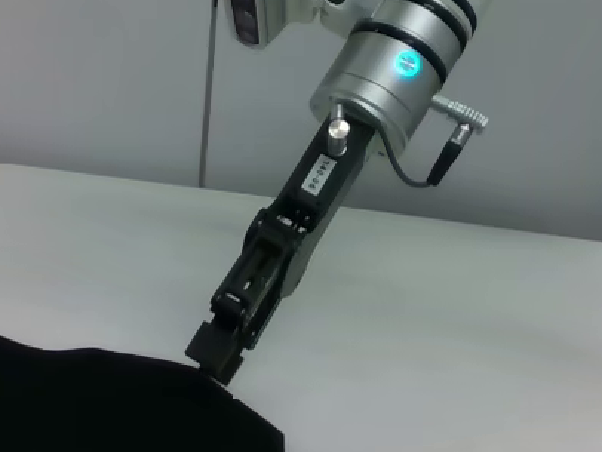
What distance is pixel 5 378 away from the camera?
1.496ft

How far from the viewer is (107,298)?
0.570 metres

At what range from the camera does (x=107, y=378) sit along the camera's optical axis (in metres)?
0.463

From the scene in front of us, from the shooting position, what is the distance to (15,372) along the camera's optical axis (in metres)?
0.462

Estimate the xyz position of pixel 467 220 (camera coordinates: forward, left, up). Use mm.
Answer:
(813, -146, 6)

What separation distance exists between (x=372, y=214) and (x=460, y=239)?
0.258ft

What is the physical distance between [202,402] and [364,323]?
0.519ft

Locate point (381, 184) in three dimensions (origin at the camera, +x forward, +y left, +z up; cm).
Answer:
(81.2, -7.2, 3.7)

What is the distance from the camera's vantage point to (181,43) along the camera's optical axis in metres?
0.783

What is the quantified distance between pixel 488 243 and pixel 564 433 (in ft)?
0.881

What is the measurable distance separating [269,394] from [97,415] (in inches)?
3.79

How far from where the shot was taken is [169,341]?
20.74 inches

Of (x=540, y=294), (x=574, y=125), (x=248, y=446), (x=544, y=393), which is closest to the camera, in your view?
(x=248, y=446)

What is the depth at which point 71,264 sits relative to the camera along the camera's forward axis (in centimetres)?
61.2

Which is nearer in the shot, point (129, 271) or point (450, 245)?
point (129, 271)

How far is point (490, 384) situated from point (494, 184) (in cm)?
31.2

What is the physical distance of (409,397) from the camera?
1.640 ft

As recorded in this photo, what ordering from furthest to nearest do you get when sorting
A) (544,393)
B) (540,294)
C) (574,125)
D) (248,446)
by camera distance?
(574,125) > (540,294) > (544,393) > (248,446)

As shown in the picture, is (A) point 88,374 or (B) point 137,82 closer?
(A) point 88,374

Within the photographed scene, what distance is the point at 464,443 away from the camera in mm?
465

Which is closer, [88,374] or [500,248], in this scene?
[88,374]

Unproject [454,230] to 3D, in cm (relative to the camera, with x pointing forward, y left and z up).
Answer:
(76.0, -12.6, -0.3)

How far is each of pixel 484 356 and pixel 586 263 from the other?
203 millimetres
